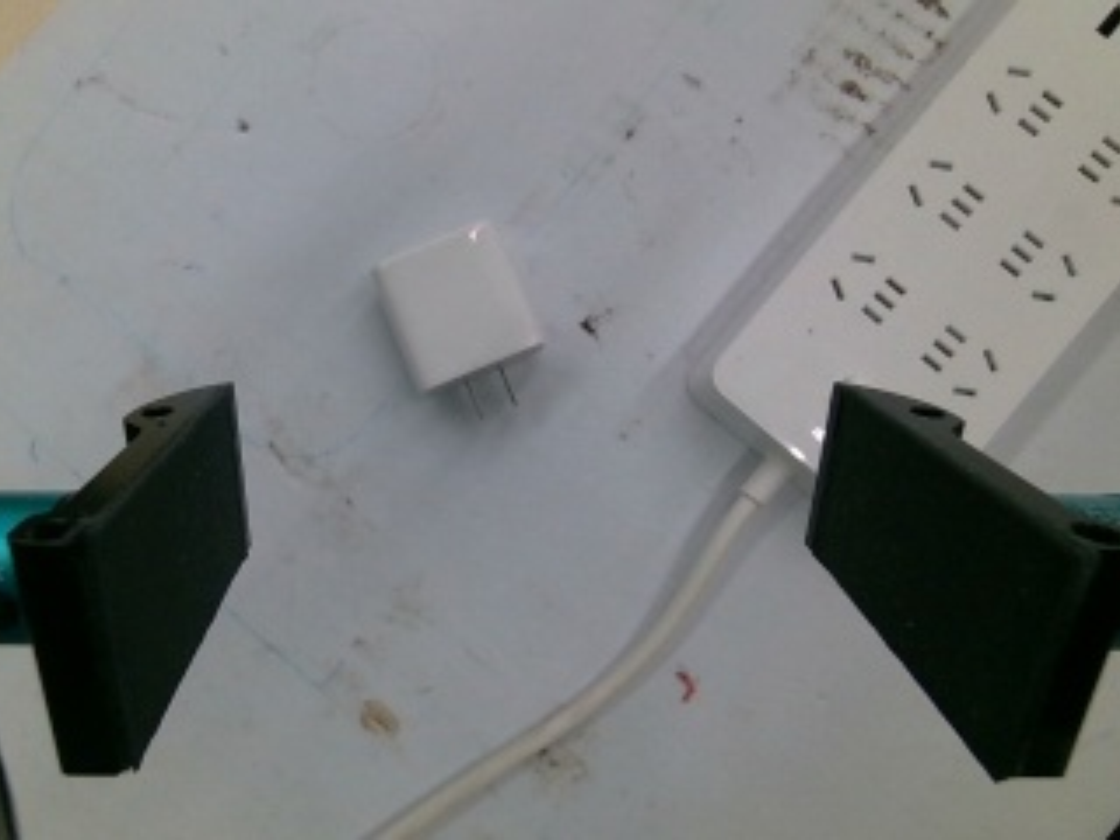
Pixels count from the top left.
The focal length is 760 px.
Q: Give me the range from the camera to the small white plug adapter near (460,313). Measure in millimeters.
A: Looks like 263 mm.
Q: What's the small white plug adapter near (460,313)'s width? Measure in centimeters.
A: Roughly 4.6 cm.
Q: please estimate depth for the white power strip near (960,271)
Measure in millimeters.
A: It's roughly 253 mm from the lens.
